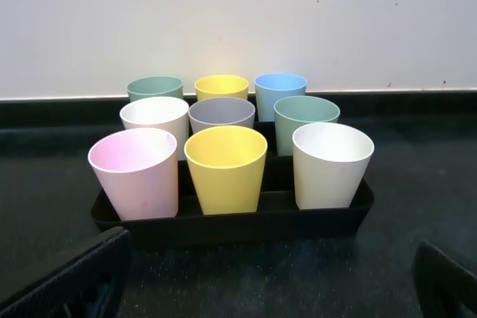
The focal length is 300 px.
Q: How far in front of the end effector tip, along its axis, is the pink cup located at (132, 155) in m? Round it. Reply in plain English.
A: In the pointing direction, the distance still to close between the jaws and the pink cup located at (132, 155) is 0.18 m.
Q: whats the distance to the yellow cup located at (226, 147) from the gripper fingers
I need it in m. Round it. Reply in plain English.
A: The yellow cup located at (226, 147) is located 0.21 m from the end effector's fingertips.
Q: How big is the gap between the gripper tips and the black tray located at (279, 222) in m? Round it. Reply in plain English.
A: The gap from the gripper tips to the black tray located at (279, 222) is around 0.18 m.
Q: The pink cup located at (132, 155) sideways from the fingers: how far in m? Round it. Reply in plain English.
A: The off-center distance of the pink cup located at (132, 155) from the gripper centerline is 0.13 m left.
